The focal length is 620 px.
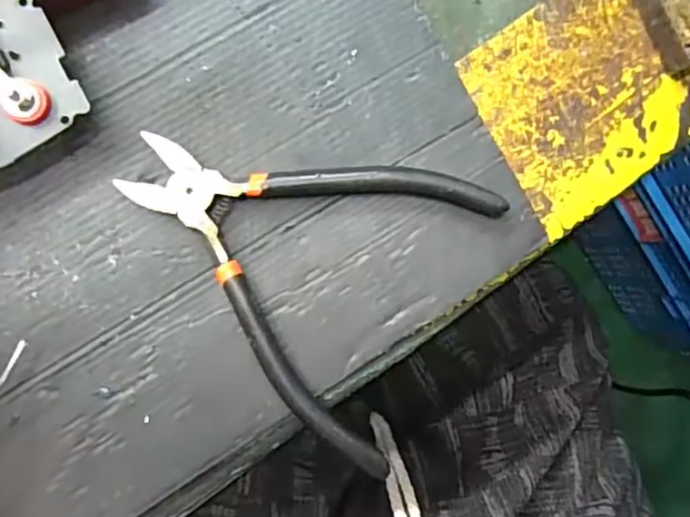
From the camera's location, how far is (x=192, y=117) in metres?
0.254

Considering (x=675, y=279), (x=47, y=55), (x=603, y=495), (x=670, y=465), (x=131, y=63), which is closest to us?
(x=47, y=55)

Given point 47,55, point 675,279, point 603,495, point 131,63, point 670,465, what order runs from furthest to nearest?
point 670,465 → point 675,279 → point 603,495 → point 131,63 → point 47,55

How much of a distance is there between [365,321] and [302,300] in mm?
28

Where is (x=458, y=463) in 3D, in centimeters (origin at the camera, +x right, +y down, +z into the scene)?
(6.8, 12.3, 36.4)

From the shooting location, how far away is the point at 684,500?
3.588ft

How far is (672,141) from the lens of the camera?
277 millimetres

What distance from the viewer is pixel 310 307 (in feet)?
0.847

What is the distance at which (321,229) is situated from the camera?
259mm

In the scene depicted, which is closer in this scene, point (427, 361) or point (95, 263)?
point (95, 263)

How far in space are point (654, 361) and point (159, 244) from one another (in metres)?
1.089

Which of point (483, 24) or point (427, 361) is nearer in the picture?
point (483, 24)

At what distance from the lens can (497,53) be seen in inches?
10.73

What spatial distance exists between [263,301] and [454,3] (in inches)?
6.09

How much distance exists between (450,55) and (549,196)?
7.6 centimetres

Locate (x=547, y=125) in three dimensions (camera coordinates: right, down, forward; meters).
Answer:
(0.092, -0.060, 0.273)

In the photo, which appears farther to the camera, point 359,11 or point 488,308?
point 488,308

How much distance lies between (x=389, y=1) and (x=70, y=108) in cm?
13.6

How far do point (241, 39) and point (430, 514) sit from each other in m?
0.266

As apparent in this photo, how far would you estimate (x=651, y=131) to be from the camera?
27.7 cm

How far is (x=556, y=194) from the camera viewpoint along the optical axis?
10.70 inches

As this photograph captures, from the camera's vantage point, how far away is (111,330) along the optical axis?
250mm

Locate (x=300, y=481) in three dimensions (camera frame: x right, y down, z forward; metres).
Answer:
(-0.025, 0.124, 0.345)
